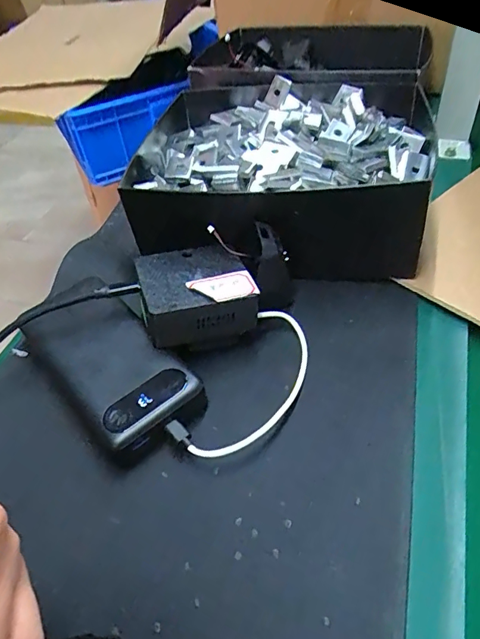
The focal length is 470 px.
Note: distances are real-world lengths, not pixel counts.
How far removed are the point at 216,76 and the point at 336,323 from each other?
28.3cm

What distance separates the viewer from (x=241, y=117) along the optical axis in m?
0.446

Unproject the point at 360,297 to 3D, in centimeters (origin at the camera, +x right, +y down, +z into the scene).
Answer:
(9.6, -1.7, 37.9)

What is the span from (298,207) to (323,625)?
0.858 feet

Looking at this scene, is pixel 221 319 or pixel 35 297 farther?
pixel 35 297

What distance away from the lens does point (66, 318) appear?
359 mm

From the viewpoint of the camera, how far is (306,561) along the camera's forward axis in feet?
0.823

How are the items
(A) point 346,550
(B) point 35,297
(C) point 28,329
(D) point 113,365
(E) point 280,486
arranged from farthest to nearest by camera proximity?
(B) point 35,297, (C) point 28,329, (D) point 113,365, (E) point 280,486, (A) point 346,550

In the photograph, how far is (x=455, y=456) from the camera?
0.947ft

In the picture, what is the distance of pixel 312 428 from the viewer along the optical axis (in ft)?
1.004

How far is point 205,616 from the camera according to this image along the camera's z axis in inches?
9.38

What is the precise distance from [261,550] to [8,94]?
919mm

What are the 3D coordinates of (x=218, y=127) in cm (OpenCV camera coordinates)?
(-2.1, -18.5, 45.5)

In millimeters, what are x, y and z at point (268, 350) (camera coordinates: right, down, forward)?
(21, 23, 351)

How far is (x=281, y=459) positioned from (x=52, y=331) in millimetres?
192

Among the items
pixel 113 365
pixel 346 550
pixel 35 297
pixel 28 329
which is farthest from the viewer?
pixel 35 297

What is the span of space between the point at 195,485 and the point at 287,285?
17.6 cm

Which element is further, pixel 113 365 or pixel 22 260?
pixel 22 260

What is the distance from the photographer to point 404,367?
33.5 cm

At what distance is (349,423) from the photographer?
305 mm

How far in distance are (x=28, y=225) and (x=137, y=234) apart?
1.690m

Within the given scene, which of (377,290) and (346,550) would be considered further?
(377,290)

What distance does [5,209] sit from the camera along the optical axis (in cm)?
189.4
